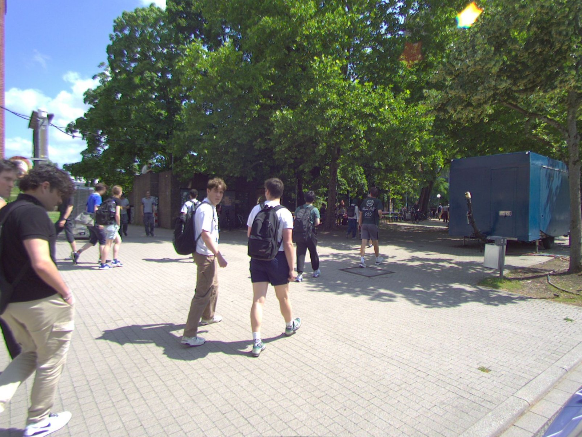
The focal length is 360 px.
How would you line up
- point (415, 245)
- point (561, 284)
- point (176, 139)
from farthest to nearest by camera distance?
1. point (176, 139)
2. point (415, 245)
3. point (561, 284)

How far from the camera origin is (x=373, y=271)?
317 inches

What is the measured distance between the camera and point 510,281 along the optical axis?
722 centimetres

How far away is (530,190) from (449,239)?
15.5 feet

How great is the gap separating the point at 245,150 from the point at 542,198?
1230 cm

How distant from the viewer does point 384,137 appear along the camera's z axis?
12509 millimetres

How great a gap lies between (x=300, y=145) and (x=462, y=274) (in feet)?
30.1

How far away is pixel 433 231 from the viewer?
19800mm

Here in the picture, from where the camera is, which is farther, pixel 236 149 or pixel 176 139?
pixel 176 139

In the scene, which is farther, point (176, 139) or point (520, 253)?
point (176, 139)

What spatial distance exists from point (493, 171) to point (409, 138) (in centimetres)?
279

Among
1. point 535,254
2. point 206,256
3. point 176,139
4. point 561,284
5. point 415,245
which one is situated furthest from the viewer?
point 176,139

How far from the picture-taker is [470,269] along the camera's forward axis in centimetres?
845

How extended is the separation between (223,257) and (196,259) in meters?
0.31

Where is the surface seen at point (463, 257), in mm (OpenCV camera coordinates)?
(4827, 1036, 10002)

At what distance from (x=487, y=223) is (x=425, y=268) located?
14.3 ft

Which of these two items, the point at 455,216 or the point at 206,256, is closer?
the point at 206,256

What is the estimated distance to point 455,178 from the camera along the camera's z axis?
12.3m

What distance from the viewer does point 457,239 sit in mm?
14872

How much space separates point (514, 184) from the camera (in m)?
10.8

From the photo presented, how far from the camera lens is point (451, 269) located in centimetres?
841

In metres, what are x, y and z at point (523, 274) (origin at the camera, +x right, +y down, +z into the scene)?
(5.16, 1.19, 7.94)

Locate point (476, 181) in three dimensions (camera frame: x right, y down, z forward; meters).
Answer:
(6.10, -1.17, 11.76)
